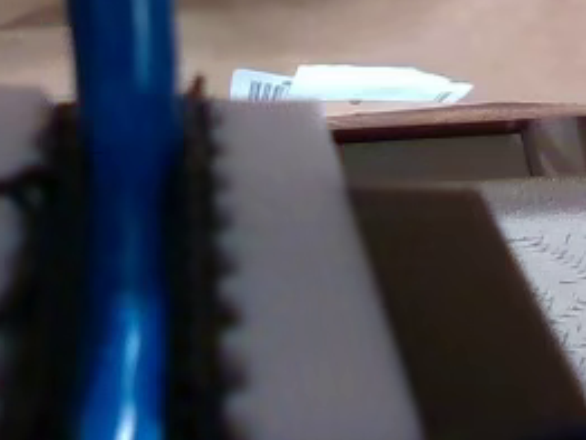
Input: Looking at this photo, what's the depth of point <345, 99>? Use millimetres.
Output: 411 millimetres
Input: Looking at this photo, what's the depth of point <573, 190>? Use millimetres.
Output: 1281 millimetres
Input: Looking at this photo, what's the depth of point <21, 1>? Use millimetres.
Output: 343 millimetres
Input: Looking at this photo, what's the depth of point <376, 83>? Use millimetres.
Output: 399 millimetres
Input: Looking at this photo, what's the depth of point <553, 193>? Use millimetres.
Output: 1285 millimetres
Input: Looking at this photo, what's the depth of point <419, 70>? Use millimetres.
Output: 387 millimetres
